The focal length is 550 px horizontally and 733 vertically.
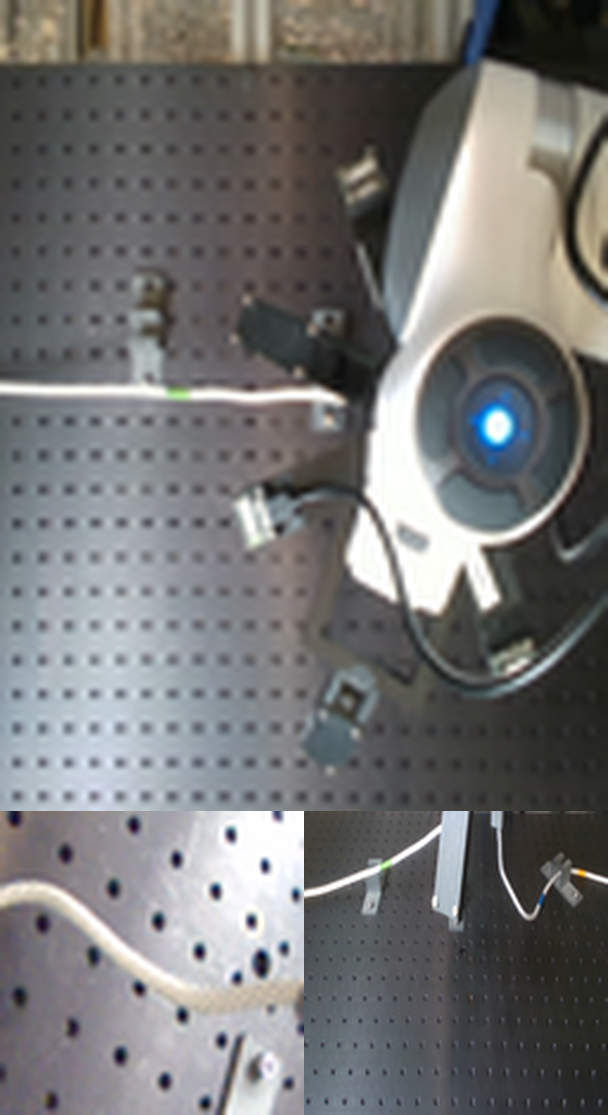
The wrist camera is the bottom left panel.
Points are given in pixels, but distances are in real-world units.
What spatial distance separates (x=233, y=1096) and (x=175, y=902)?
7.7 cm

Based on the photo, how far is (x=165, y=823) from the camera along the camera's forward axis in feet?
0.84

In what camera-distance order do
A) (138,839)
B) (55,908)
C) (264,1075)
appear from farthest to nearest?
(264,1075) → (138,839) → (55,908)

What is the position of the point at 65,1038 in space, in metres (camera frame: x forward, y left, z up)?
(0.228, 0.036, -0.024)

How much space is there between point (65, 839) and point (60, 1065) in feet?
0.23

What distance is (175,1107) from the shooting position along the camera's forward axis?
254mm

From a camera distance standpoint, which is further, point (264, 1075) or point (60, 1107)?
point (264, 1075)

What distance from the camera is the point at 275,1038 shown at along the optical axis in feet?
0.94

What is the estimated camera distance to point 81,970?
9.15 inches

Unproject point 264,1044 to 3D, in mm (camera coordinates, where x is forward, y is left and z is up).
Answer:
(282, -59, -32)

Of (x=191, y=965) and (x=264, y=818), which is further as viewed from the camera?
(x=264, y=818)

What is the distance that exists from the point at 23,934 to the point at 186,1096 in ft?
0.31

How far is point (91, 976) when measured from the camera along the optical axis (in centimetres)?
23.5

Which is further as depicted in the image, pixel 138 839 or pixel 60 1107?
pixel 138 839

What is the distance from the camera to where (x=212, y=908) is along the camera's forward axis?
267mm

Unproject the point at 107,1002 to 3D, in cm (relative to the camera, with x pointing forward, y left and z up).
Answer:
(23.8, 1.9, -1.3)

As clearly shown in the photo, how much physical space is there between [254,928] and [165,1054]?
0.239 ft

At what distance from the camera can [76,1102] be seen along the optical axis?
0.23 m

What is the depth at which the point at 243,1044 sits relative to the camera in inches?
10.63

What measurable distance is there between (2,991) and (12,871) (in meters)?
0.04

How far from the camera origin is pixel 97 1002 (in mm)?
236

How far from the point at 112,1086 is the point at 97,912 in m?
0.06

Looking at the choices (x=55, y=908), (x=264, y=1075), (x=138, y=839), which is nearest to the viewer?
(x=55, y=908)
